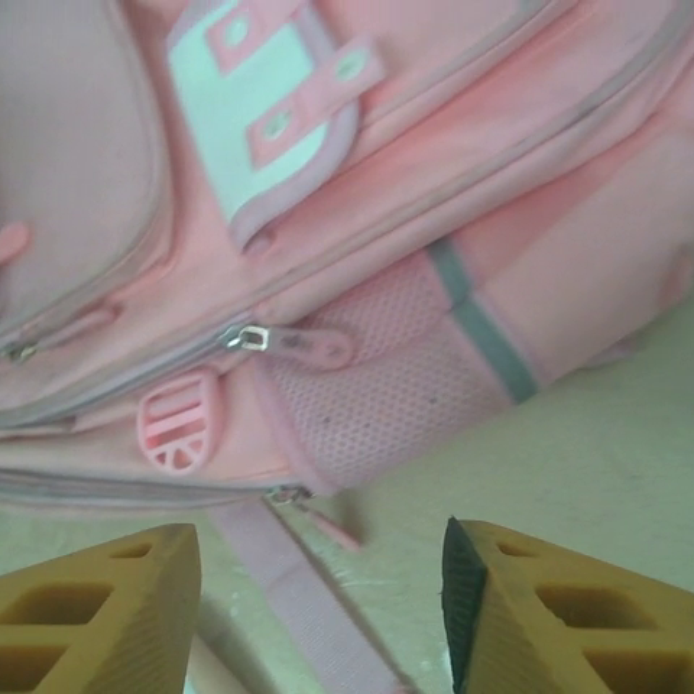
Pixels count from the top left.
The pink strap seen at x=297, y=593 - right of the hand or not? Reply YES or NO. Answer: NO
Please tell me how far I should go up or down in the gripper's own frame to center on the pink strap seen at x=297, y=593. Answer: down by 12.5 cm
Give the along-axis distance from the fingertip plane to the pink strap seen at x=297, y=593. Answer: 9.4 cm
